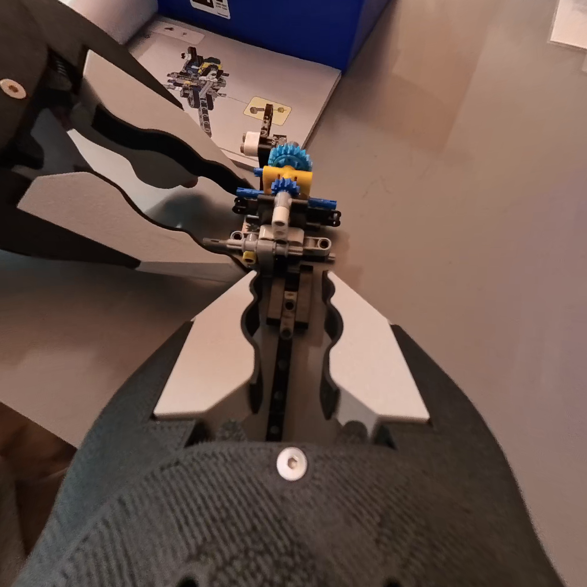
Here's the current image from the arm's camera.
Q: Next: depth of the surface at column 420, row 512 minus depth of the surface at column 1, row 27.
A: approx. -0.040 metres
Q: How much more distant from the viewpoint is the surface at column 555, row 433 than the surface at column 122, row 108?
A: approx. 0.028 metres
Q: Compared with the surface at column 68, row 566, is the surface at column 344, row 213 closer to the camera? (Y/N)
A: N
